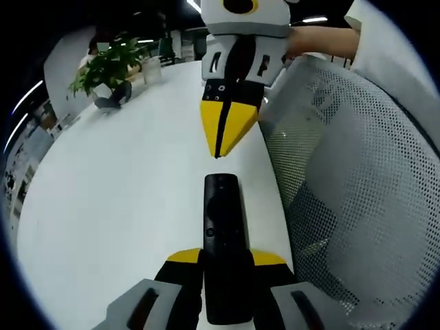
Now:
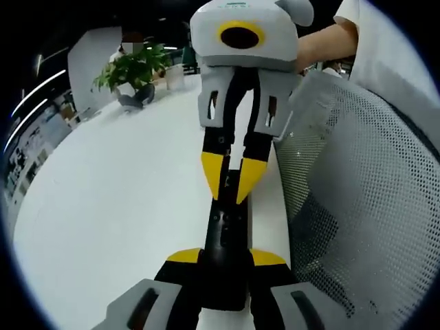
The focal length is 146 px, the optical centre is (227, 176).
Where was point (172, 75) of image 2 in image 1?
[148, 69]
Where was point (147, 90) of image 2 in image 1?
[124, 88]
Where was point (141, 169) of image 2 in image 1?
[126, 176]
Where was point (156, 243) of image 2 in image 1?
[154, 256]
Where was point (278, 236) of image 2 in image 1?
[277, 234]
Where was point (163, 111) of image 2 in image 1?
[142, 107]
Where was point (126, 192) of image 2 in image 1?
[114, 205]
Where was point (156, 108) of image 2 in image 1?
[135, 105]
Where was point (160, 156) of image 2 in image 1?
[143, 159]
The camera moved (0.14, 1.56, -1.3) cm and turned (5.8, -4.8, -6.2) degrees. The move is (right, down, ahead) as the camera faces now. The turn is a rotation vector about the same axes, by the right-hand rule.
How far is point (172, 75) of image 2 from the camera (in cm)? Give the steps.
In image 1: (148, 69)
Lens distortion: too large to triangulate
Estimated depth: about 52.3 cm
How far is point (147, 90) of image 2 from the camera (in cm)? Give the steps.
In image 1: (124, 88)
Lens distortion: too large to triangulate
Estimated depth: about 46.6 cm
